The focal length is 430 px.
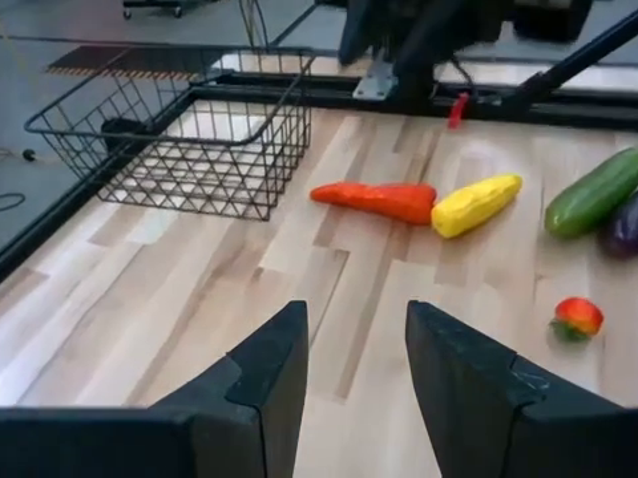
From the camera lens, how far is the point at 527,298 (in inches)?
15.08

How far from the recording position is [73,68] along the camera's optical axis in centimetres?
323.2

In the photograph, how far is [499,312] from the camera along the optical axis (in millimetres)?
375

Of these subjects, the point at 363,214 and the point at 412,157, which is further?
the point at 412,157

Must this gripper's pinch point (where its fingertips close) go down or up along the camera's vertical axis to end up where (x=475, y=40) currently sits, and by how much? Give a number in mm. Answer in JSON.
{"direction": "up", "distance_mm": 144}

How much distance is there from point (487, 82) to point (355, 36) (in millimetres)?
468

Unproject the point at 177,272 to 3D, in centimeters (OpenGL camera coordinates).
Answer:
(-14.8, -3.6, -45.1)

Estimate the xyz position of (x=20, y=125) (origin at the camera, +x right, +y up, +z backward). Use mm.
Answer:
(-1865, 710, -2671)

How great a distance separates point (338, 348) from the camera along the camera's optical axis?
14.46 inches

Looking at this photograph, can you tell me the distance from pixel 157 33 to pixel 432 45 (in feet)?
12.851

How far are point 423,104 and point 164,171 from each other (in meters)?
0.374

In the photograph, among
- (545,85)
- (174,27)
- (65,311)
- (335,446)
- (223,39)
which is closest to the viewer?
(335,446)

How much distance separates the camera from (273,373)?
6.8 centimetres

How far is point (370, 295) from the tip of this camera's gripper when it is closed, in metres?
0.299

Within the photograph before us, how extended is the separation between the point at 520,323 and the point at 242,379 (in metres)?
0.355

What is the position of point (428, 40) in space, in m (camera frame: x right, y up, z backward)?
(0.061, 0.111, -0.240)

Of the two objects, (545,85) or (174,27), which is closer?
(545,85)

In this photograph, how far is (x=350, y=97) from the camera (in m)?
0.644

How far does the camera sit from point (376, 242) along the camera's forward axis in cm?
45.2

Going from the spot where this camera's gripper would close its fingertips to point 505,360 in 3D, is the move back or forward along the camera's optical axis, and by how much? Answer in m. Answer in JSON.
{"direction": "back", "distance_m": 0.037}

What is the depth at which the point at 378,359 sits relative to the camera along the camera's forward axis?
0.356 m

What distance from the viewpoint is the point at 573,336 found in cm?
35.0

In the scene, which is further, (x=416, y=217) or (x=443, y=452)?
(x=416, y=217)

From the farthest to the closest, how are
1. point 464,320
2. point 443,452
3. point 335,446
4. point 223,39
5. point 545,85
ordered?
point 223,39, point 545,85, point 464,320, point 335,446, point 443,452

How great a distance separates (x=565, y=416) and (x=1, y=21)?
5.517m

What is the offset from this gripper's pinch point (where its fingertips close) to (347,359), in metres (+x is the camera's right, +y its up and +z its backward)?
(0.014, -0.081, -0.250)

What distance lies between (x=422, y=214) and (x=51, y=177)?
91.34 inches
